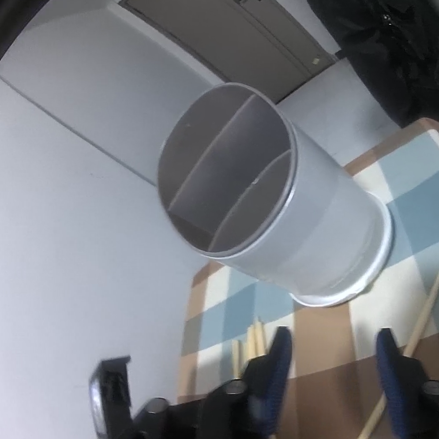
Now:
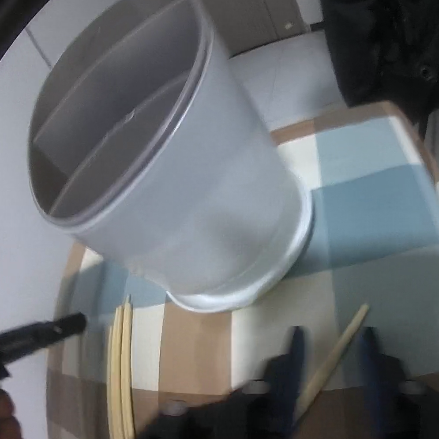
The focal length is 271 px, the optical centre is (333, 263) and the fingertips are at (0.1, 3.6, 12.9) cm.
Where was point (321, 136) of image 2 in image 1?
[383, 161]
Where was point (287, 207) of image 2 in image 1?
[373, 220]
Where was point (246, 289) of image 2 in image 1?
[357, 281]
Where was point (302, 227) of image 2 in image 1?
[387, 231]
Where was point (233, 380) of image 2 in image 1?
[356, 352]
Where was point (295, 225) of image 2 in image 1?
[382, 230]
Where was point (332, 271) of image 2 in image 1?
[415, 256]
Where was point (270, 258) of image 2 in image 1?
[369, 256]
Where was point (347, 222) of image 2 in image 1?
[418, 219]
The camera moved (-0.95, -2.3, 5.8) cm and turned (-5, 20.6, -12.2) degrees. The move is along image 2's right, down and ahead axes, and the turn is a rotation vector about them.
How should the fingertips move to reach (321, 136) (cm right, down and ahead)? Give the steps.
Same point in image 1: (383, 161)
Lens distortion: too large to triangulate
Estimated depth ≈ 21.2 cm
Right of the camera ≈ -1.0 cm
Down from the camera ≈ -10.8 cm
From the fingertips = (right, down, depth) − fingertips = (-1.0, -10.8, 21.2) − (0.1, 3.6, 12.9) = (-1.1, -14.4, 8.3) cm
Between the fingers? no
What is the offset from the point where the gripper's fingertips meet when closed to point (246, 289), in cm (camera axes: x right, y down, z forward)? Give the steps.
Same point in image 1: (357, 281)
Lens distortion: small
With the camera's turn undone = (357, 281) rotated by (5, -20.6, 12.2) degrees = (256, 252)
Parallax in y = 252 − 289 = -37 px
Pixels from centre = 252 − 263 = -11 px
Depth = (focal length × move down − pixels from centre × move ahead) ÷ parallax = (271 × (-2.3) − (-11) × 5.8) ÷ (-37) = (-623.3 − (-63.8)) ÷ (-37) = -559.5 ÷ (-37) = 15.1 cm
Right of the camera ≈ -5.0 cm
Down from the camera ≈ 1.5 cm
From the fingertips = (right, down, depth) − fingertips = (-5.0, 1.5, 15.1) − (0.1, 3.6, 12.9) = (-5.1, -2.1, 2.2) cm
Between the fingers? no
